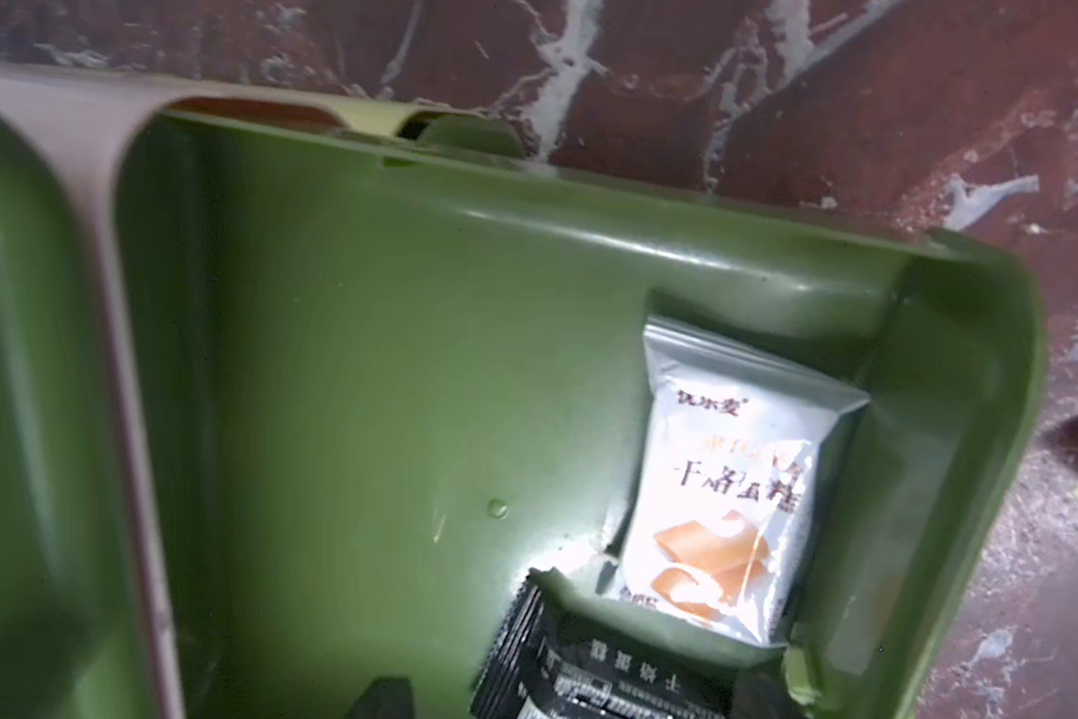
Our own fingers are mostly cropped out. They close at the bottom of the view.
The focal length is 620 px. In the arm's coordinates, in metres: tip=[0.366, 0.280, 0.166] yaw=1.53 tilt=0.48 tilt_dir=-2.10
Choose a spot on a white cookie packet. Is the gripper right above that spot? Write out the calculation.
White cookie packet: pixel (746, 412)
Going straight down, the gripper lands at: (692, 500)
Gap right in the picture ≈ 0.012 m
Gap up in the picture ≈ 0.024 m
Picture right, in the arm's axes = (cos(yaw), sin(yaw)) = (cos(1.53), sin(1.53)) = (0.041, 0.999)
Picture up, in the arm's axes = (-sin(yaw), cos(yaw)) = (-0.999, 0.041)
Move = gap right × picture right + gap up × picture up = 0.012 × (0.041, 0.999) + 0.024 × (-0.999, 0.041) = (-0.023, 0.013) m
Target = tip + move = (0.366, 0.280) + (-0.023, 0.013) = (0.343, 0.293) m
Length of the move = √((-0.023)² + 0.013²) = 0.026 m
Lined up (within 0.02 m)? 0.026 ≥ 0.02, so no
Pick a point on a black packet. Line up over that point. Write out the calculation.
Black packet: pixel (594, 699)
Going straight down, the gripper lands at: (692, 500)
Gap right in the picture ≈ -0.025 m
Gap up in the picture ≈ -0.064 m
Picture right, in the arm's axes = (cos(yaw), sin(yaw)) = (cos(1.53), sin(1.53)) = (0.041, 0.999)
Picture up, in the arm's axes = (-sin(yaw), cos(yaw)) = (-0.999, 0.041)
Move = gap right × picture right + gap up × picture up = -0.025 × (0.041, 0.999) + (-0.064) × (-0.999, 0.041) = (0.063, -0.028) m
Target = tip + move = (0.366, 0.280) + (0.063, -0.028) = (0.429, 0.252) m
Length of the move = √(0.063² + (-0.028)²) = 0.069 m
Lined up before moving (within 0.02 m)? 0.069 ≥ 0.02, so no
